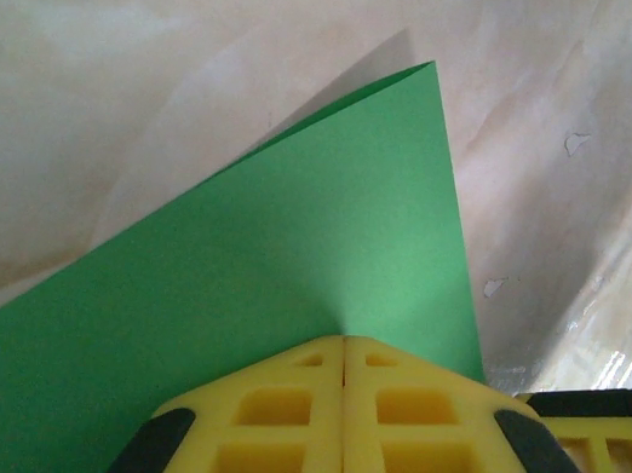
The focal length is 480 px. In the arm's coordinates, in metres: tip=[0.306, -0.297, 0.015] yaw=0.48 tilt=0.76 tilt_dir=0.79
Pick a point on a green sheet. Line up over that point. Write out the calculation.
Green sheet: at (327, 234)
Going straight down, the gripper lands at: (338, 356)
Error right in the image ≈ -0.006 m
Error up in the image ≈ 0.028 m
Image right, in the arm's axes = (cos(yaw), sin(yaw)) = (cos(0.48), sin(0.48)) = (0.887, 0.462)
Image up, in the arm's axes = (-sin(yaw), cos(yaw)) = (-0.462, 0.887)
Move = error right × image right + error up × image up = -0.006 × (0.887, 0.462) + 0.028 × (-0.462, 0.887) = (-0.018, 0.022) m
Goal = tip + move = (0.306, -0.297) + (-0.018, 0.022) = (0.288, -0.275) m
Length of the move = √((-0.018)² + 0.022²) = 0.028 m
Already lined up (within 0.02 m)? 0.028 ≥ 0.02, so no
